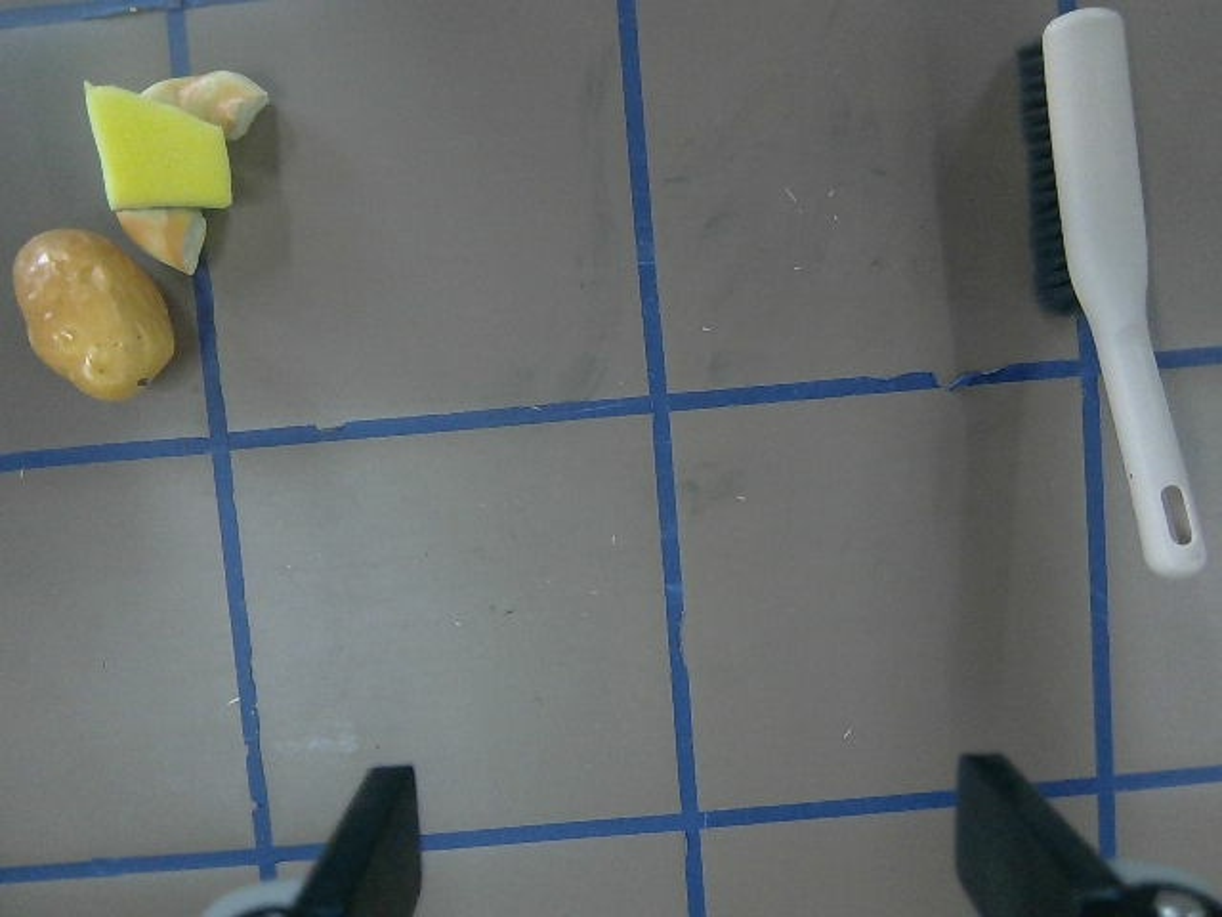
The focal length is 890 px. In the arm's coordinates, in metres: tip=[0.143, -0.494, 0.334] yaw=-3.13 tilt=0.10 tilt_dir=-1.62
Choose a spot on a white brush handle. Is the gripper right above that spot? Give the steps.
White brush handle: at (1083, 42)
Going straight down, the gripper lands at: (638, 563)
Offset right in the picture ≈ 0.216 m
Offset up in the picture ≈ 0.253 m
Picture right, in the arm's axes = (cos(yaw), sin(yaw)) = (cos(-3.13), sin(-3.13)) = (-1.000, -0.012)
Picture up, in the arm's axes = (-sin(yaw), cos(yaw)) = (0.012, -1.000)
Move = offset right × picture right + offset up × picture up = 0.216 × (-1.000, -0.012) + 0.253 × (0.012, -1.000) = (-0.213, -0.256) m
Target = tip + move = (0.143, -0.494) + (-0.213, -0.256) = (-0.070, -0.750) m
Distance to move = √((-0.213)² + (-0.256)²) = 0.333 m
Lined up (within 0.02 m)? 0.333 ≥ 0.02, so no
